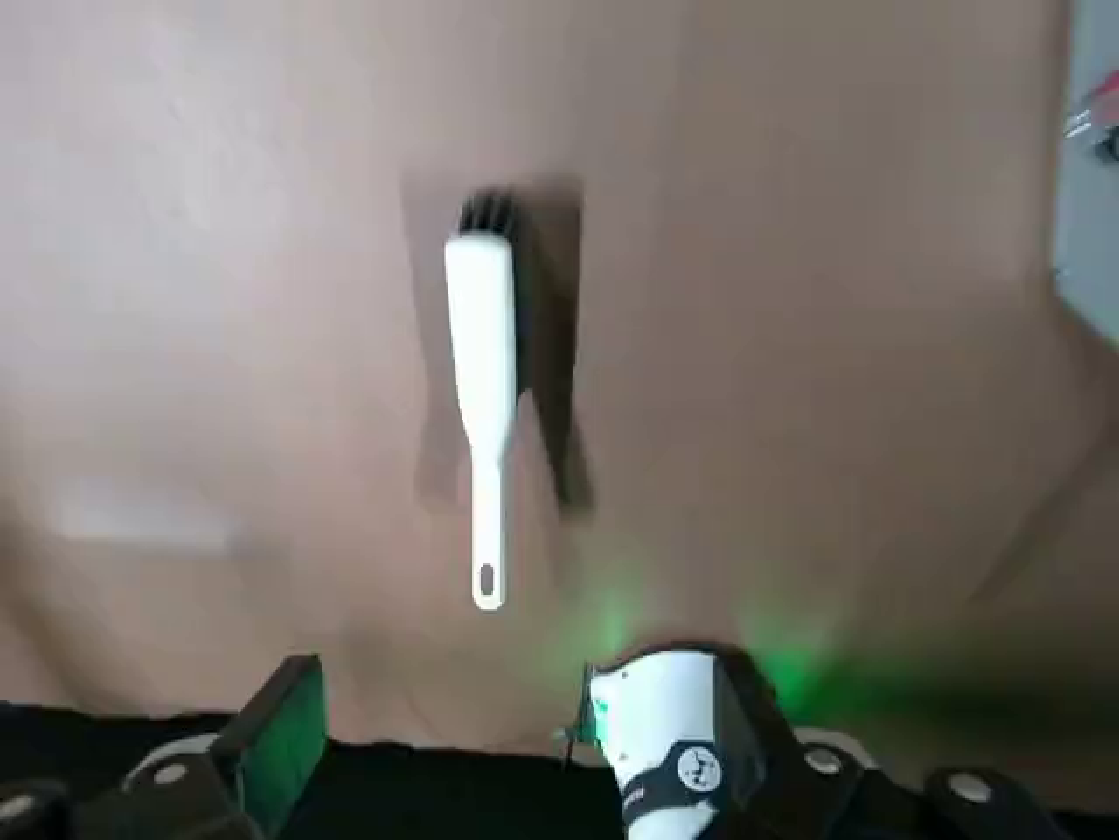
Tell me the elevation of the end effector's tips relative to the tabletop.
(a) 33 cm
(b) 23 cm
(a)
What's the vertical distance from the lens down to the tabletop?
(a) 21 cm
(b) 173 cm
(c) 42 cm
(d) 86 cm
(c)
